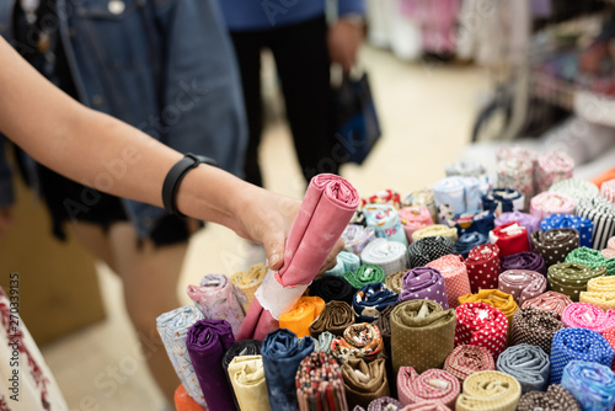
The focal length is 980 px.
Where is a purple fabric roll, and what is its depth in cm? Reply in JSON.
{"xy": [424, 286], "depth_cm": 105.4}
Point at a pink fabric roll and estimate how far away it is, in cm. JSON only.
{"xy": [308, 243], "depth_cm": 104.0}
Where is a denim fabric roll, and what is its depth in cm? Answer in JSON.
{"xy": [525, 367], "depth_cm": 98.2}
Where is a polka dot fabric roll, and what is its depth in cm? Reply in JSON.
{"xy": [481, 326], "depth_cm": 102.7}
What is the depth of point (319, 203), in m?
1.023
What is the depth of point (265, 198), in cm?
113.0
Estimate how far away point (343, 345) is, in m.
1.017
